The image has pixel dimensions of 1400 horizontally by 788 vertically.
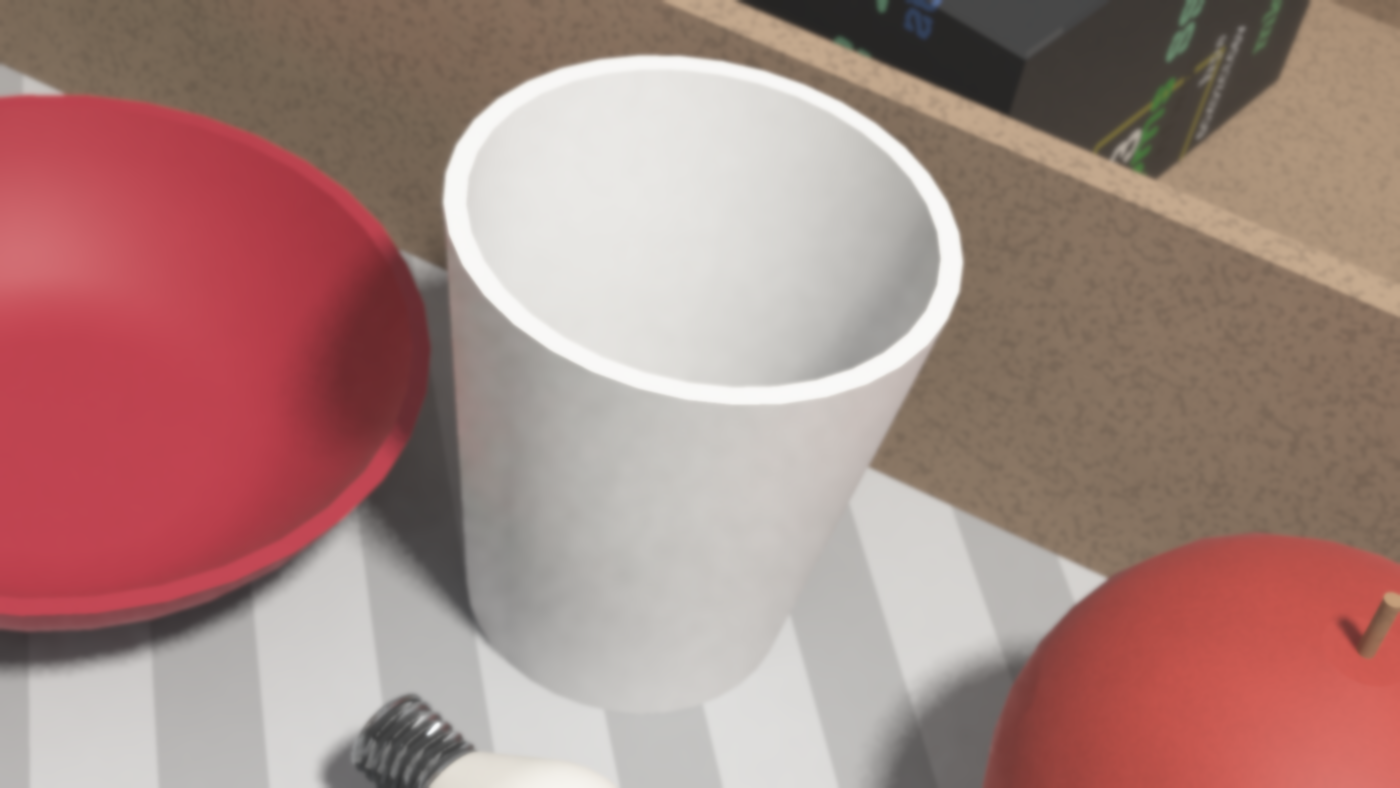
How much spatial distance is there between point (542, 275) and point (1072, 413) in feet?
0.296

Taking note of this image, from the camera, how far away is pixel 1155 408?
399 millimetres

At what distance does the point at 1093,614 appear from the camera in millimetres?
339

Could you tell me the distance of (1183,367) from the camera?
0.392 m

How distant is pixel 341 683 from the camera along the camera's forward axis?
383mm

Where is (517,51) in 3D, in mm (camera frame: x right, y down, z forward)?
(-30, -57, 414)

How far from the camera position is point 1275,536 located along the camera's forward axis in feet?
1.131

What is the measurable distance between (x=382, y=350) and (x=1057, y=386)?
0.359 feet

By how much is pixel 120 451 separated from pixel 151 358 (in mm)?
22

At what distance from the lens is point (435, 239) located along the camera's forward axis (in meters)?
0.449

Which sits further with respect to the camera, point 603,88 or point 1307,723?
point 603,88

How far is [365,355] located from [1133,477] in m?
0.127

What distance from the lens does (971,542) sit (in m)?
0.426

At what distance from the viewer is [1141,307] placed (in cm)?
38.8

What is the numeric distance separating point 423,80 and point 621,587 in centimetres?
11.1

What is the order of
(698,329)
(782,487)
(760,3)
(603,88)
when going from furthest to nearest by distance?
(760,3)
(698,329)
(603,88)
(782,487)

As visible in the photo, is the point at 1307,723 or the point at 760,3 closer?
the point at 1307,723

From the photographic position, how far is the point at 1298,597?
0.327 meters

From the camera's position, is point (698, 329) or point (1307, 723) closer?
point (1307, 723)

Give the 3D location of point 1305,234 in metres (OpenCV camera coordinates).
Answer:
(0.121, -0.032, 0.498)

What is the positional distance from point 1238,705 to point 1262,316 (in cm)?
8.4

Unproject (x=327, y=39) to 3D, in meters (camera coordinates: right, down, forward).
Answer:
(-0.064, -0.061, 0.432)

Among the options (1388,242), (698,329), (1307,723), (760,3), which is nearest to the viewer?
(1307,723)
